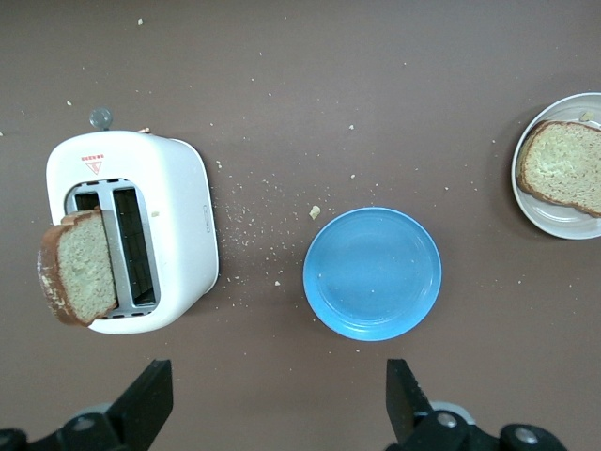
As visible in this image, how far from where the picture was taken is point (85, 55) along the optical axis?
20.22 inches

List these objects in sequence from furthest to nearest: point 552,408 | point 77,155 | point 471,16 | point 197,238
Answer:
1. point 552,408
2. point 471,16
3. point 197,238
4. point 77,155

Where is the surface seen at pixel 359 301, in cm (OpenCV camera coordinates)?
(8.4, 10.8, 55.0)

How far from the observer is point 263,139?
20.64 inches

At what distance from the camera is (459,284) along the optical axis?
0.55 metres

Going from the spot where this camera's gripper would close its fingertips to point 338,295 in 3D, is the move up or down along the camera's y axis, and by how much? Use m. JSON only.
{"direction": "down", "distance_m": 0.037}

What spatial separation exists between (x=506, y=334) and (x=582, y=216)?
20.5cm

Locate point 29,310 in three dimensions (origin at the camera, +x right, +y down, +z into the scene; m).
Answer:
(-0.435, 0.129, 0.572)

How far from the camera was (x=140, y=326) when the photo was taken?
397 mm

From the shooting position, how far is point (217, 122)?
0.52 meters

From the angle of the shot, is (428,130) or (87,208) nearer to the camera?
(87,208)

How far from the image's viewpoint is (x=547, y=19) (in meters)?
0.49

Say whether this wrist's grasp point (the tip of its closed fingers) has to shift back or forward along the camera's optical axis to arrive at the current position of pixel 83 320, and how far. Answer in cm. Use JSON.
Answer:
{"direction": "forward", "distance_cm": 17.9}

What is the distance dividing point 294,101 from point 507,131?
306 mm

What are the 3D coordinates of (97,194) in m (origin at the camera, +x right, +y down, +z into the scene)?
(-0.224, -0.038, 0.393)

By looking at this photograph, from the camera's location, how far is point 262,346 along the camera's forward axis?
0.57 metres

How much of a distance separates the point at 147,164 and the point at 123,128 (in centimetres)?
20.0

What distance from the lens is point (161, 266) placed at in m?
0.39

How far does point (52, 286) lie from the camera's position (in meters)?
0.32

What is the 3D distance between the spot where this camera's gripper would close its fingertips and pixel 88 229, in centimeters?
29.3

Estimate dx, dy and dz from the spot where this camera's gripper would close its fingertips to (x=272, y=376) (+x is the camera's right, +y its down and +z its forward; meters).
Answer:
(-0.039, 0.171, 0.412)

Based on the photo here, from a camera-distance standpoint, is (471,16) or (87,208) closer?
(87,208)

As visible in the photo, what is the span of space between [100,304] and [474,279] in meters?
0.50

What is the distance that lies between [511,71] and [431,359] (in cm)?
43.6

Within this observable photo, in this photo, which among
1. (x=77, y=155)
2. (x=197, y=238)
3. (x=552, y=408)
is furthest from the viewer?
(x=552, y=408)

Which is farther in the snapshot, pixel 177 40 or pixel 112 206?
pixel 177 40

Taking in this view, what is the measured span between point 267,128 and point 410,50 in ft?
0.74
